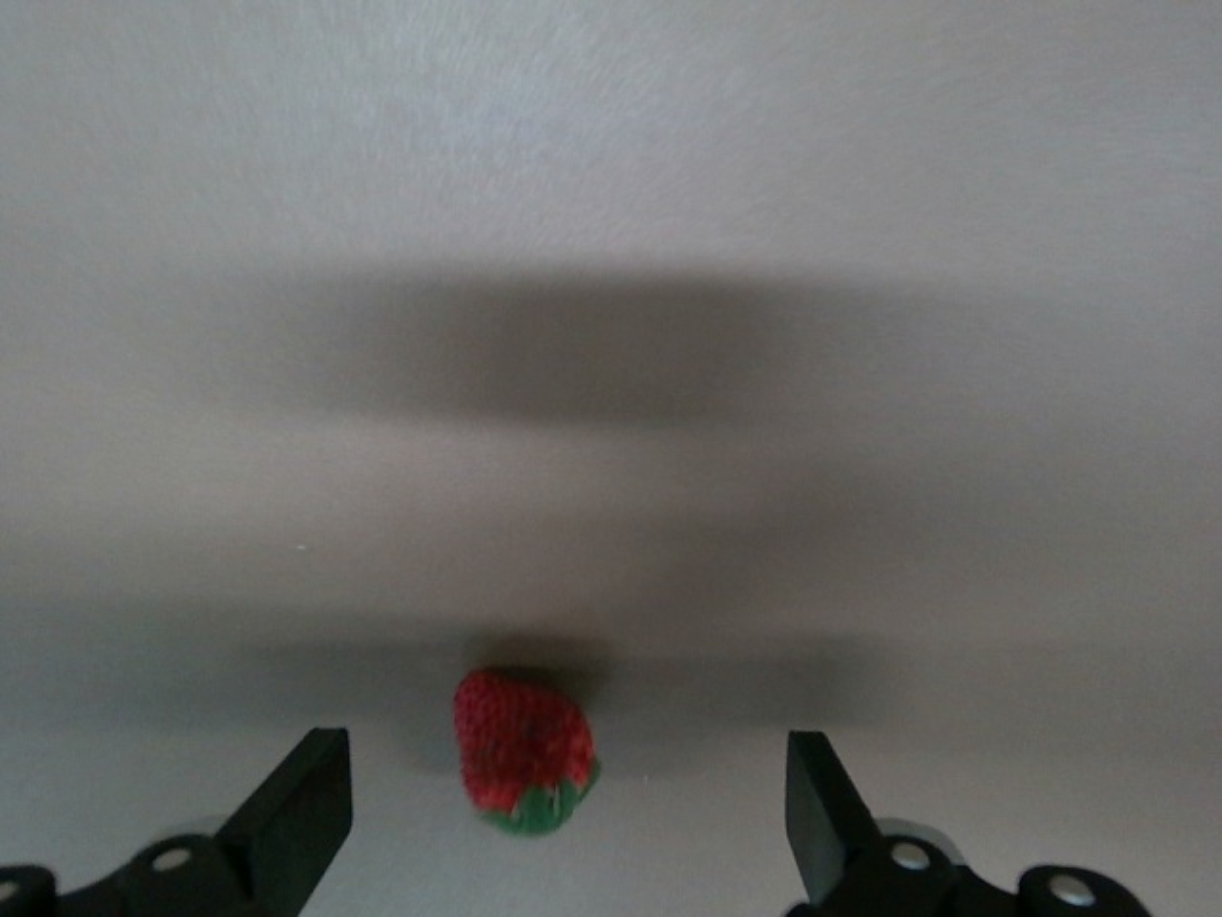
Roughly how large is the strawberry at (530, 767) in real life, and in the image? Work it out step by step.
Real size ~ 3.4 cm
Edge pixels: (517, 680), (540, 833)
Size in the image = sqrt((540 - 517)**2 + (833 - 680)**2) = 155 px
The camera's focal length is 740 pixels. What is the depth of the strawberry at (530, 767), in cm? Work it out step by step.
Distance = focal length * real size / size in the image = 740 * 3.4 / 155 = 16.2 cm
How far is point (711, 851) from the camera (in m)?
0.200
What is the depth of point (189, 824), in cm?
18.5
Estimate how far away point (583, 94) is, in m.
0.139
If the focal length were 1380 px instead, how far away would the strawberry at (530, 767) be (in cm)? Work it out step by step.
Distance = focal length * real size / size in the image = 1380 * 3.4 / 155 = 30.3 cm
